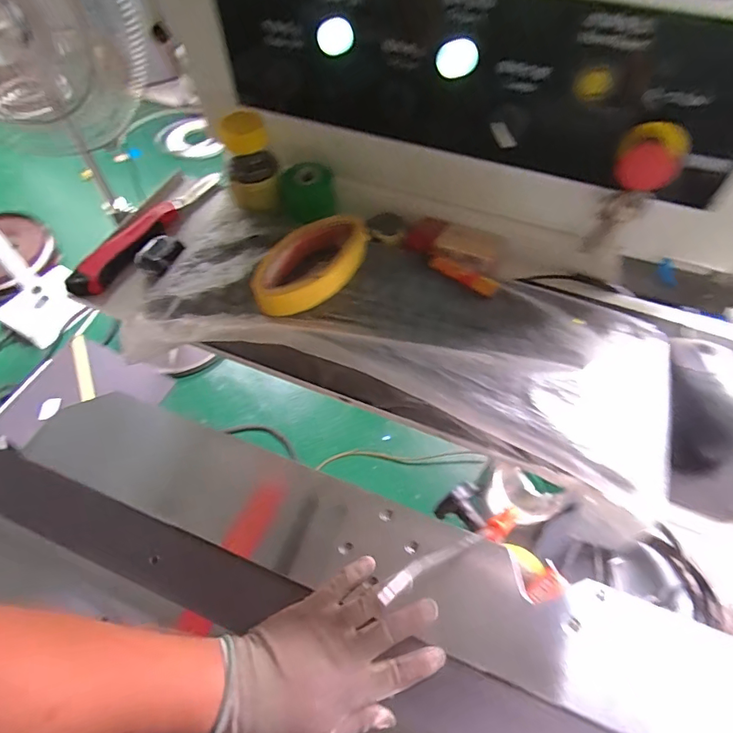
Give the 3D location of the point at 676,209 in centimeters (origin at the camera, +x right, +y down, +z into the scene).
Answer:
(27.6, -14.0, 40.5)

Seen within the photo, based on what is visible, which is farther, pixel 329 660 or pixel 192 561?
pixel 192 561

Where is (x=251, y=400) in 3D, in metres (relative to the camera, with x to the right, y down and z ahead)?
(-0.405, 0.119, 1.603)

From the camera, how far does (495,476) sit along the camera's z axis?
32.36 inches

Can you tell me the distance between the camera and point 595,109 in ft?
1.647

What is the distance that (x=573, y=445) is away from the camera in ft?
1.051

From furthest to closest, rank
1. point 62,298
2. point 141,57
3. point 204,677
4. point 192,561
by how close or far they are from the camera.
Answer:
point 141,57 → point 62,298 → point 192,561 → point 204,677

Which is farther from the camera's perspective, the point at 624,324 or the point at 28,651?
the point at 624,324

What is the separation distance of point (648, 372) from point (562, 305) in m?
0.091

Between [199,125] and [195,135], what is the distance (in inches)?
2.22

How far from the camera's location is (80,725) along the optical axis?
313 mm

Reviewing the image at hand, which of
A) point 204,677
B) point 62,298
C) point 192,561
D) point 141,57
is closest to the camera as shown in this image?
point 204,677

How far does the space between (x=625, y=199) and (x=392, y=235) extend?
212 mm

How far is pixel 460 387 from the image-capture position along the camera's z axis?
1.092 ft

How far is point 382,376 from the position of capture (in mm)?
346

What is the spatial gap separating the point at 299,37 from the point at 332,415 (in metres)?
1.207

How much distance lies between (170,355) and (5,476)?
1.069 metres

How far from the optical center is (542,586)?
1.595ft

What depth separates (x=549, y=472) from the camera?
346 mm

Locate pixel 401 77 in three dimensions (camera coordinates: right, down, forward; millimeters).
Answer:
(32, -261, 412)

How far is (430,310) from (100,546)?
408 millimetres

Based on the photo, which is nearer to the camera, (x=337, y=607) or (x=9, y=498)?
(x=337, y=607)

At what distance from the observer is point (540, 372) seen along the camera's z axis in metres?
0.350
